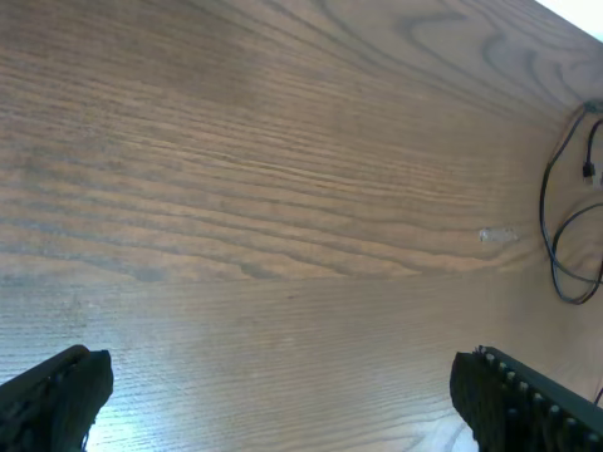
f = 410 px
Comparing point (53, 129) with point (166, 306), the nearer to the camera is point (53, 129).
From the camera's viewpoint, the farther of point (19, 310) and point (219, 372) is point (219, 372).
A straight line from point (19, 310) to point (249, 280) would be 15.6 centimeters long.
The depth of point (476, 295) is 49.3 centimeters.
Point (249, 280) lies at roughly 32.6 centimeters from the camera.
The camera sees point (136, 392) at a depth of 28.1 centimeters.
The straight-line distance between point (166, 306) and point (136, 392) is 6.2 centimeters.
